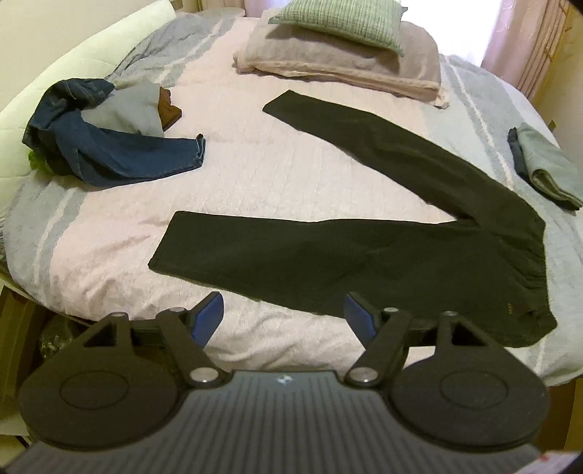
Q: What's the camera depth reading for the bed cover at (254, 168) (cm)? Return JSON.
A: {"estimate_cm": 55.0}
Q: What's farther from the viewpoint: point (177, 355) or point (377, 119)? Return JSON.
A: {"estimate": "point (377, 119)"}
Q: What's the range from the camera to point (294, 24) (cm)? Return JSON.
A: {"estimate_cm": 64.9}
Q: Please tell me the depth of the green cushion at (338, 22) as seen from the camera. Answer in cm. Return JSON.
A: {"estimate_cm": 60.3}
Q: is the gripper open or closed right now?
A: open, jaws apart
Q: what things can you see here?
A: a bed, pillows, dark clothes, folded fabric and a black gripper
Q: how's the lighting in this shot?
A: it's bright, with the top edge looking a bit washed out.
